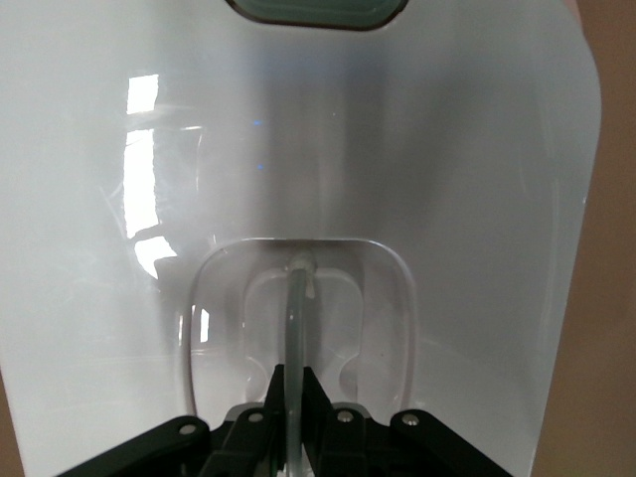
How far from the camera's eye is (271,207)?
20.3cm

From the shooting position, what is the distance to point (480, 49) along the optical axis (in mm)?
198

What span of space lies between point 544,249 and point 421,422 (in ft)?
0.598

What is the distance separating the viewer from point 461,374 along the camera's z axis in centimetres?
25.0

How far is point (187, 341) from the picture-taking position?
8.28 inches

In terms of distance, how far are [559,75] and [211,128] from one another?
0.199m

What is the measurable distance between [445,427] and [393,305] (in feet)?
0.385

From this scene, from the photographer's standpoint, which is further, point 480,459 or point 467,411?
point 467,411

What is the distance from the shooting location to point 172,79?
0.593 ft

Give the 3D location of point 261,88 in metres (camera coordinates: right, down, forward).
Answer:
(-0.029, -0.075, 0.186)

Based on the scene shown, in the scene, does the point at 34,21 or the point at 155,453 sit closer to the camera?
the point at 155,453

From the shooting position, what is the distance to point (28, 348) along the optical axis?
0.203 meters

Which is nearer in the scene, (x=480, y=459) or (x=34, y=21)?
(x=480, y=459)

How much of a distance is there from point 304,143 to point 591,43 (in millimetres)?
190

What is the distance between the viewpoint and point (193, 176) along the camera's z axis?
194 mm

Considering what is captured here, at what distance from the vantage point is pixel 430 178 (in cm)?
21.3

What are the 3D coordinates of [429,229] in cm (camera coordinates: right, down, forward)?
(6.3, -0.8, 22.2)
